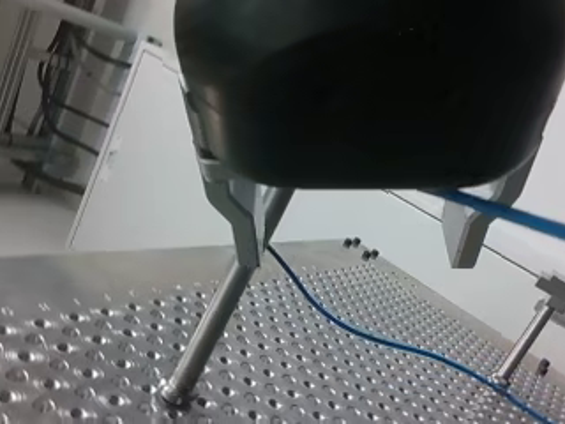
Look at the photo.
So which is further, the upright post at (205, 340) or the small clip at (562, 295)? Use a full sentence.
Depth comparison of the upright post at (205, 340) and the small clip at (562, 295): the farther is the small clip.
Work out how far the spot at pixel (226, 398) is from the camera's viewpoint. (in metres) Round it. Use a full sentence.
Along the camera's viewing axis, the spot at pixel (226, 398) is 0.28 m out.
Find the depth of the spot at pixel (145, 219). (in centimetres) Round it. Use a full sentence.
The estimated depth of the spot at pixel (145, 219) from the camera is 157 cm.
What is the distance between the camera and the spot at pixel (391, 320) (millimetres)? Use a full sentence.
The estimated depth of the spot at pixel (391, 320) from the camera is 503 mm.
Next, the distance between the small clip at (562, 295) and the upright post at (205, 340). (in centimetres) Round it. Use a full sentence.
The straight-line distance between the small clip at (562, 295) and the upright post at (205, 340) is 31 cm.
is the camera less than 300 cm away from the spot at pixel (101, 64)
Yep.
